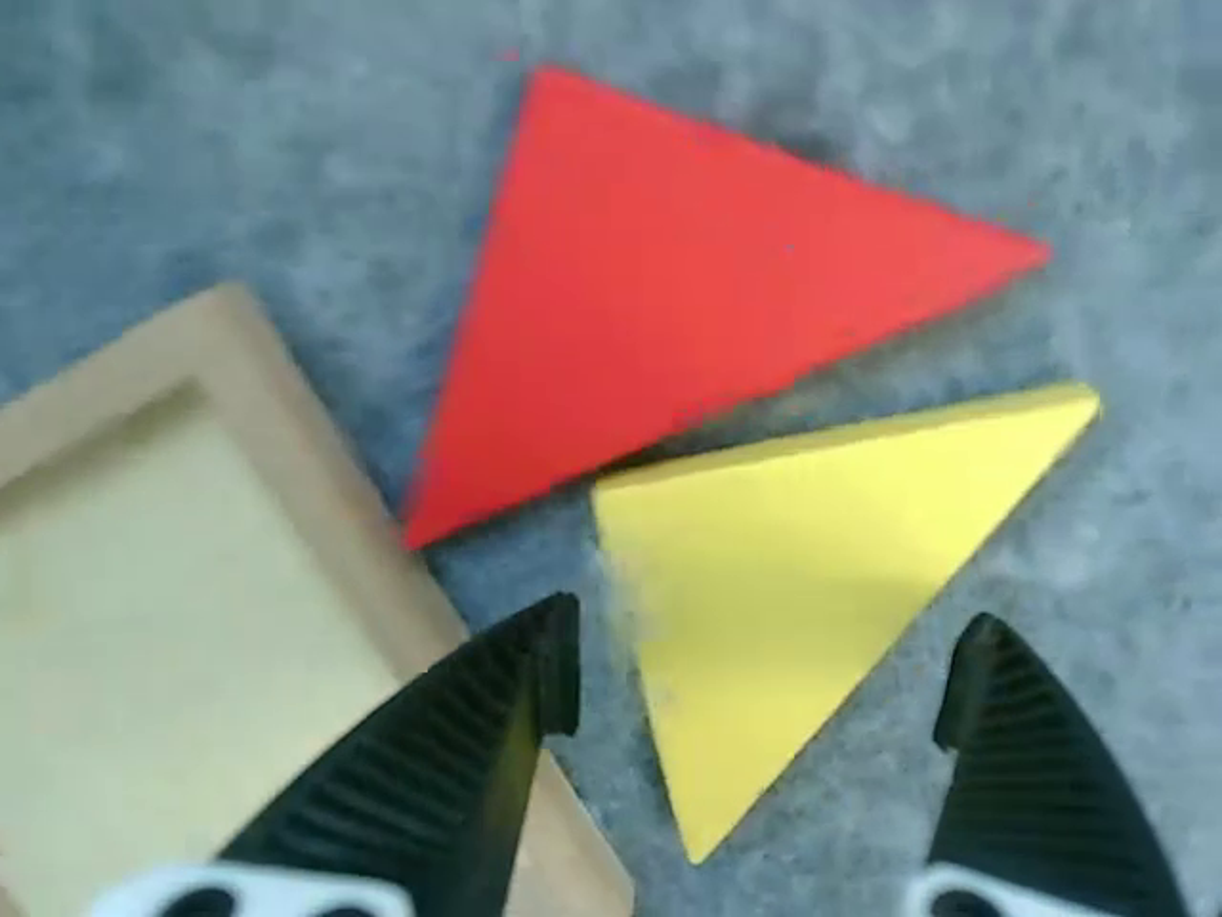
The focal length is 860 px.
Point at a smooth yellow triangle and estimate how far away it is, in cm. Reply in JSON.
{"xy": [778, 562], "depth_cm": 12.1}
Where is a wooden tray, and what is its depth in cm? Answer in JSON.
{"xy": [214, 600], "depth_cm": 13.9}
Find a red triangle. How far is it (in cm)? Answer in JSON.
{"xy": [673, 266], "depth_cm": 11.0}
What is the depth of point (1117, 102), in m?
0.11
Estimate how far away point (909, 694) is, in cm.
13.7
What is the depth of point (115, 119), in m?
0.12
